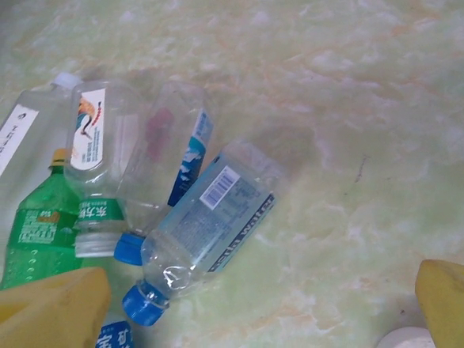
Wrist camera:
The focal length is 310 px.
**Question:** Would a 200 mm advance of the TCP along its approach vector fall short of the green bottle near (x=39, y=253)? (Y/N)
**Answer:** N

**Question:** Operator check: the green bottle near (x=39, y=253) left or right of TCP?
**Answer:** left

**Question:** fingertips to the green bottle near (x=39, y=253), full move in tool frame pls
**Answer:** left 180 mm, down 104 mm, forward 127 mm

